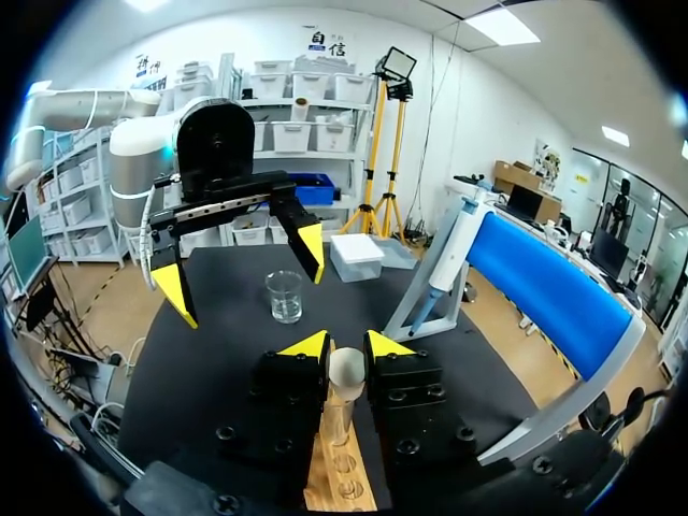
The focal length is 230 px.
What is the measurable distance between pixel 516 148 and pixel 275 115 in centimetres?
343.9

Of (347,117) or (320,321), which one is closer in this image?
(320,321)

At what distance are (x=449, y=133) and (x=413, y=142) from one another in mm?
555

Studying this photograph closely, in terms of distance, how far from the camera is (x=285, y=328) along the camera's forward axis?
1.301 ft

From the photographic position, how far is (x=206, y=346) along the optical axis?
1.055ft

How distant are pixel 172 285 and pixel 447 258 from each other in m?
0.270

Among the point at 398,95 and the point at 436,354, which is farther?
the point at 398,95

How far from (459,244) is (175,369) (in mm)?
473

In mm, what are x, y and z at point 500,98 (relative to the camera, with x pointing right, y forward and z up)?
(2157, 2118, 2183)

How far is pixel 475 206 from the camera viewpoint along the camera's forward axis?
0.748 feet

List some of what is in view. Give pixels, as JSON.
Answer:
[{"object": "test tube", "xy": [344, 376]}]

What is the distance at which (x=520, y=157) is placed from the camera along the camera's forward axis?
2.667 m

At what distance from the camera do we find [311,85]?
4.447 ft

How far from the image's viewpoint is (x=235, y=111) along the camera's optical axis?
133 millimetres

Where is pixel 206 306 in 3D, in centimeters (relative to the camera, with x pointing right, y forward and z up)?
(-30.3, 40.6, -11.8)

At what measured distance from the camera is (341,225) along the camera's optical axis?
226.6 cm

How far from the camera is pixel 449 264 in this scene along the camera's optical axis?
10.08 inches

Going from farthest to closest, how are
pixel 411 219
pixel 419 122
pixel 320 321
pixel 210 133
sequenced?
pixel 411 219, pixel 419 122, pixel 320 321, pixel 210 133
